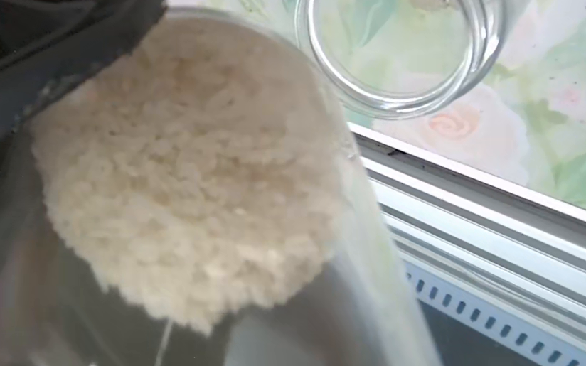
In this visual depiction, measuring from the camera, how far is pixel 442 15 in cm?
29.9

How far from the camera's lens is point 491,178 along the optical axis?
355mm

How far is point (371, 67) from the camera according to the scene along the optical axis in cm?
34.3

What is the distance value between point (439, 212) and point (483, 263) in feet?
0.154

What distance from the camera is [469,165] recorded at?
35.9 centimetres

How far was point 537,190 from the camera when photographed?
346 millimetres

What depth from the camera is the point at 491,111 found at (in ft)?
1.069

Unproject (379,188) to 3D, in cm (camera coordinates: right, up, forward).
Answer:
(6.3, -0.3, 40.0)

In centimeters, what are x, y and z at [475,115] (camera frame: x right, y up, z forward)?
(11.0, 4.1, 33.2)

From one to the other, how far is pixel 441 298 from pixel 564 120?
7.10 inches

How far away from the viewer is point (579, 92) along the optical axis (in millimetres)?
295

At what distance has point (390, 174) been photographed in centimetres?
38.5

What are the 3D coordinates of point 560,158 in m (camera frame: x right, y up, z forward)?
(0.152, 0.016, 0.325)

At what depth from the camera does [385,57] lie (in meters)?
0.334
